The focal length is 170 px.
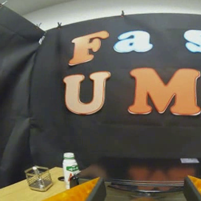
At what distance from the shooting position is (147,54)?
0.85m

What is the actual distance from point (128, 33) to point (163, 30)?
8.16 inches

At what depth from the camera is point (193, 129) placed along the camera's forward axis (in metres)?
0.69

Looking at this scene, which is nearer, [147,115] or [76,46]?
[147,115]

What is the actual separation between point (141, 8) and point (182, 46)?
53.7cm

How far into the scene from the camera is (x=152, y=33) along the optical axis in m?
0.87

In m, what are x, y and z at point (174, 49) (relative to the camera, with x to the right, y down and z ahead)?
(0.376, -0.330, 0.801)

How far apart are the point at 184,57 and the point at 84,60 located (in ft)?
1.88

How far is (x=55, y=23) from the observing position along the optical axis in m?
1.30

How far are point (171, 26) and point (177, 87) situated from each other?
1.473 ft

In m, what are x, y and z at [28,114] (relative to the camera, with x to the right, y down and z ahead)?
(-0.498, 0.087, 1.057)

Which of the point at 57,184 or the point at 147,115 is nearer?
the point at 57,184

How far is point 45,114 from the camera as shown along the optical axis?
101.7 cm

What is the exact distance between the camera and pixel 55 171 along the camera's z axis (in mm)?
806

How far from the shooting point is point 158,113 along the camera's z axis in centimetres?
76.6

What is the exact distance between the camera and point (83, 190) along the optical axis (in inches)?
4.71
